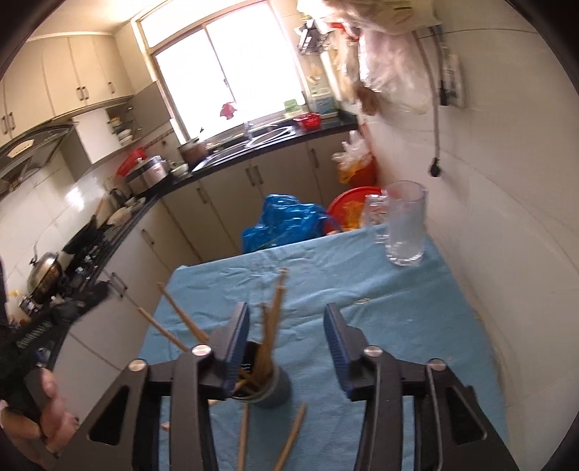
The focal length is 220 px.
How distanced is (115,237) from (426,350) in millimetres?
1441

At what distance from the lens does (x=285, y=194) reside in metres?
1.427

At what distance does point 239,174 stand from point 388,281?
120.4 centimetres

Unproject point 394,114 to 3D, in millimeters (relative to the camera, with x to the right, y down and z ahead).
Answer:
(386, -478, 607)

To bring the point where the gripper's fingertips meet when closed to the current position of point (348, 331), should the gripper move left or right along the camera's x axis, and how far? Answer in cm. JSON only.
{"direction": "right", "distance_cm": 2.5}

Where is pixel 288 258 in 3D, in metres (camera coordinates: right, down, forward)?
(0.006, 0.019, 0.523)

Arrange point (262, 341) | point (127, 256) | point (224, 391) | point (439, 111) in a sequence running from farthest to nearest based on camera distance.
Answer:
point (127, 256)
point (439, 111)
point (262, 341)
point (224, 391)

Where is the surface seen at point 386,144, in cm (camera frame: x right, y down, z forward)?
(43.4, -45.3, 80.5)

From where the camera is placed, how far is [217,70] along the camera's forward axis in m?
1.338

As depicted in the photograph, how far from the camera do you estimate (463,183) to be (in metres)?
0.383

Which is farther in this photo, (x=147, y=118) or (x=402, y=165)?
(x=147, y=118)

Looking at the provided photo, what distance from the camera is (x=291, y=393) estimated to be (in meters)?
0.288

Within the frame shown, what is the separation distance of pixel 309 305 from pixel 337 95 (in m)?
1.411

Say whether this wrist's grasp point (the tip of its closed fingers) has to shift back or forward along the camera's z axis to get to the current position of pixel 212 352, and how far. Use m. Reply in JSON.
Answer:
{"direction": "back", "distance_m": 0.056}

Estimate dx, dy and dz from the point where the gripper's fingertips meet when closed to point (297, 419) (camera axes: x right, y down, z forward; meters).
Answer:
(0.016, 0.206, 0.123)

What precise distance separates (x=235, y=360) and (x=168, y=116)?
2.101 m

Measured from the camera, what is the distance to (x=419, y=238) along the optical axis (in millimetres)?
363

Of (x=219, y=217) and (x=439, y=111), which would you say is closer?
(x=439, y=111)

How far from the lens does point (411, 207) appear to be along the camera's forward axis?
32.0cm

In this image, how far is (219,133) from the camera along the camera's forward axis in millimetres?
1710

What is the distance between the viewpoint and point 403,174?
2.458 feet

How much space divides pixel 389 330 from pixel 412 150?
0.598 metres

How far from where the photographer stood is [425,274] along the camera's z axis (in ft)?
1.203

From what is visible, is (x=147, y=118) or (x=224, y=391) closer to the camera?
(x=224, y=391)

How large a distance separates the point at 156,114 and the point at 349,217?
1.848 metres

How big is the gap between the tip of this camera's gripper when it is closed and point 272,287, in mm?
344

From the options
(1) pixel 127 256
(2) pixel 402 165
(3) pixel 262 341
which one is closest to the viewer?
(3) pixel 262 341
